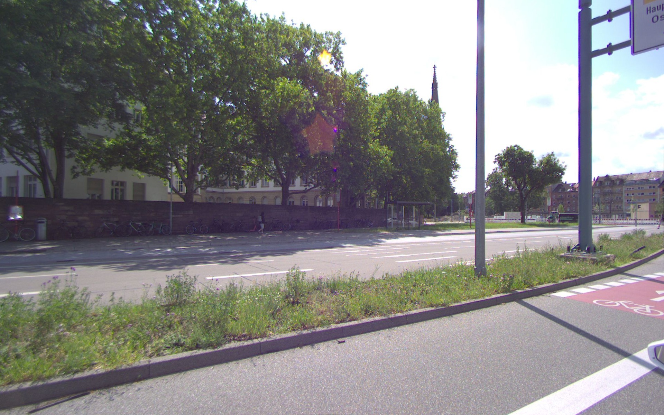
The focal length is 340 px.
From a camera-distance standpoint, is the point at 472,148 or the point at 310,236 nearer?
the point at 472,148

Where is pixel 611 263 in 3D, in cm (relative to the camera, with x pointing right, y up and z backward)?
(750, -139, -922)

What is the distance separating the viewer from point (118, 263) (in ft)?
36.5

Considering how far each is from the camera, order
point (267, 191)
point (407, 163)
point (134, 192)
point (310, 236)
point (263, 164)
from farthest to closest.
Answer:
point (267, 191) > point (407, 163) > point (263, 164) > point (134, 192) > point (310, 236)

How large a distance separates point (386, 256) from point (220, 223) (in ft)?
55.9

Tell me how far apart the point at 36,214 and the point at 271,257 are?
15357mm

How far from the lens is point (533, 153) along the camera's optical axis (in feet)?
156

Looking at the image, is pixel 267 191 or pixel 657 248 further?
pixel 267 191

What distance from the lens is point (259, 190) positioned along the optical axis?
67.9m

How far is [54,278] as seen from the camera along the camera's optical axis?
8.25 m

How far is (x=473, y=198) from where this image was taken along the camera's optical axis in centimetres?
730

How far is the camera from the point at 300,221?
32283mm

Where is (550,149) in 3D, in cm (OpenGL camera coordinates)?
(2955, 790, -4659)

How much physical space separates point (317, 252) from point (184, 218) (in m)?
14.0

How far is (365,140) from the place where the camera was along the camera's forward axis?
32623 millimetres

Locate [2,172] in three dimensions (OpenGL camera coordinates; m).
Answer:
(-26.30, 2.90, -26.99)

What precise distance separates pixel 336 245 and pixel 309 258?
19.8ft

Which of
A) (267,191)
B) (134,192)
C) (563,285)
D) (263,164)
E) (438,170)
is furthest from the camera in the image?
(267,191)

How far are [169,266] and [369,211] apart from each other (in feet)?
112

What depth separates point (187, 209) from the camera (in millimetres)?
24208

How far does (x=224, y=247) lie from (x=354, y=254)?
7532 mm

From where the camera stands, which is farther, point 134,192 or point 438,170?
point 438,170

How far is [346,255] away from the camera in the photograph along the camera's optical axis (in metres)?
13.2
